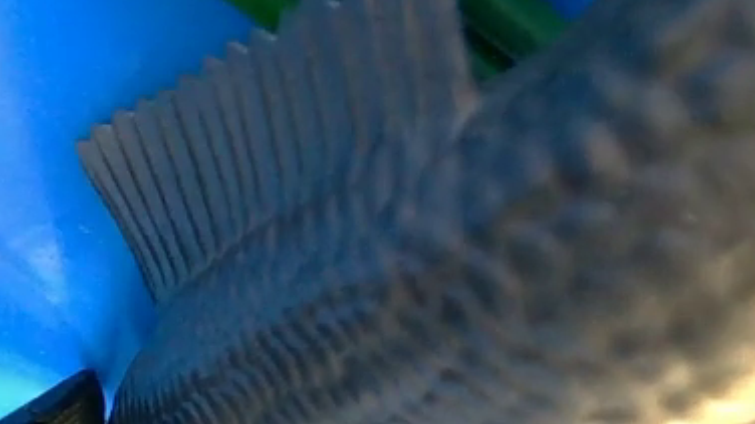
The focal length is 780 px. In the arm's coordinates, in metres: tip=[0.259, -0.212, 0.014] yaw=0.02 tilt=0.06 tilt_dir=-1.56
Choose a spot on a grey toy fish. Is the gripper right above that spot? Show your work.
Grey toy fish: pixel (505, 286)
Going straight down, the gripper lands at: (302, 369)
Offset right in the picture ≈ 0.018 m
Offset up in the picture ≈ 0.080 m
Picture right, in the arm's axes = (cos(yaw), sin(yaw)) = (cos(0.02), sin(0.02)) = (1.000, 0.020)
Picture up, in the arm's axes = (-sin(yaw), cos(yaw)) = (-0.020, 1.000)
Move = offset right × picture right + offset up × picture up = 0.018 × (1.000, 0.020) + 0.080 × (-0.020, 1.000) = (0.016, 0.080) m
Target = tip + move = (0.259, -0.212) + (0.016, 0.080) = (0.275, -0.132) m
Length of the move = √(0.016² + 0.080²) = 0.082 m
Lined up (within 0.02 m)? 0.082 ≥ 0.02, so no
